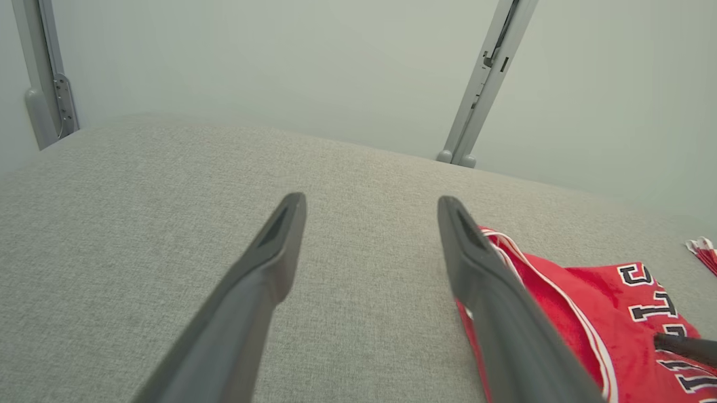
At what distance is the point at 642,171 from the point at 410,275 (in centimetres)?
98.6

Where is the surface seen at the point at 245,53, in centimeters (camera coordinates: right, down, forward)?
(-26.2, -34.3, 75.0)

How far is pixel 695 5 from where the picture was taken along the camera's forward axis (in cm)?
66.9

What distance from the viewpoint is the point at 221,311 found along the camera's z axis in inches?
2.62

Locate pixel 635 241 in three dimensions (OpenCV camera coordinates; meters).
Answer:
(0.366, 0.053, 0.424)

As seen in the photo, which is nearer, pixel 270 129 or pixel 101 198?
pixel 101 198

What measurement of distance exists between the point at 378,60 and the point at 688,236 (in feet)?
2.166

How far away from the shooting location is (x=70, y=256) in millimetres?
239

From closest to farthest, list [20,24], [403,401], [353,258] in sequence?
[403,401], [353,258], [20,24]

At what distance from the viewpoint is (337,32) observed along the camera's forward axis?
2.372ft

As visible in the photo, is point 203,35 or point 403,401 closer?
point 403,401

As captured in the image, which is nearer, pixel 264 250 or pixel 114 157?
pixel 264 250

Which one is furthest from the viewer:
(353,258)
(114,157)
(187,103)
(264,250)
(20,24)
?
(187,103)

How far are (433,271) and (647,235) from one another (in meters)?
0.372

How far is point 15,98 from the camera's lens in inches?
24.91

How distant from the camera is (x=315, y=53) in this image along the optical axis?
749 millimetres

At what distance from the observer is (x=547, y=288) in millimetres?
258

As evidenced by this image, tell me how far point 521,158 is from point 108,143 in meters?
0.905

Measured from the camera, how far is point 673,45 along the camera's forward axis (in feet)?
2.355

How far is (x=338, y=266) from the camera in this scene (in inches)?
10.94

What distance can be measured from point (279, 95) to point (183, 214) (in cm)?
58.3

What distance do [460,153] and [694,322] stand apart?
0.639 metres

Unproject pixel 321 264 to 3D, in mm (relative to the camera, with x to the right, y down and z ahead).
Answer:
(-31, 52, 277)
